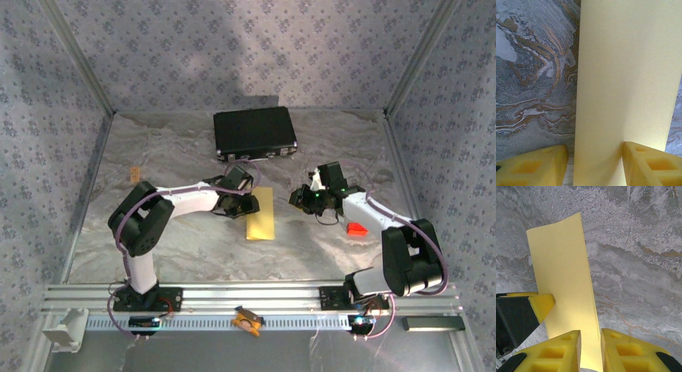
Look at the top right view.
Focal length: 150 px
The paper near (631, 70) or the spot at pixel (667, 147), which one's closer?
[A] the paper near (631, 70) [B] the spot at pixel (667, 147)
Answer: [A] the paper near (631, 70)
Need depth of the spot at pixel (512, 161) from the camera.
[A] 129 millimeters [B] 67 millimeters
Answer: [B] 67 millimeters
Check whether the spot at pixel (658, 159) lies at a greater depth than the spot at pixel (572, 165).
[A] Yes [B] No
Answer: [B] No
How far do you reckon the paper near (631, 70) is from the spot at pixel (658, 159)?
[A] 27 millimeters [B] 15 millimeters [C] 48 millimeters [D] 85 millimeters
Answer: [C] 48 millimeters
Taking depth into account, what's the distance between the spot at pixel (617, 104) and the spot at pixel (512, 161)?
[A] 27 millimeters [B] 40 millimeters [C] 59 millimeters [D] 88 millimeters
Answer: [C] 59 millimeters
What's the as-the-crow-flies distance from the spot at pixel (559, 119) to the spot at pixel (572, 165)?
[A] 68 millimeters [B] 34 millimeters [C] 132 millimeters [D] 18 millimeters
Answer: [B] 34 millimeters
